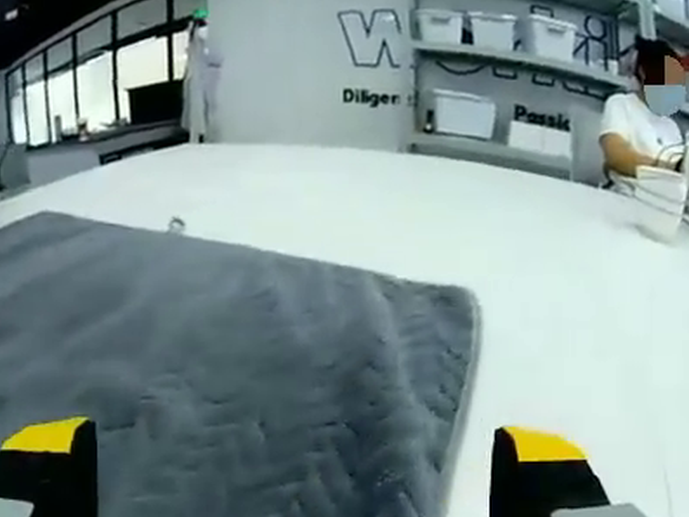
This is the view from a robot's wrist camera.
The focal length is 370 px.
Q1. Which one is more in the foreground, point x=393, y=148 or point x=98, y=11? Format: JSON
A1. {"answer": "point x=393, y=148"}

Q2. What's the depth to point x=434, y=295? Answer in m. Format: JSON
A2. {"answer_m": 0.30}

Q3. Point x=478, y=101 and point x=420, y=356: which of them is farther from the lens? Format: JSON
A3. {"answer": "point x=478, y=101"}

Q4. please estimate depth for point x=127, y=184
Answer in m. Format: JSON
A4. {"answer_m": 0.67}

Q5. Report the depth value at point x=115, y=153. Answer in m. Format: JSON
A5. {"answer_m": 2.12}

Q6. how far is it point x=115, y=153 to point x=434, y=295
Answer in m. Format: JSON
A6. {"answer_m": 2.57}

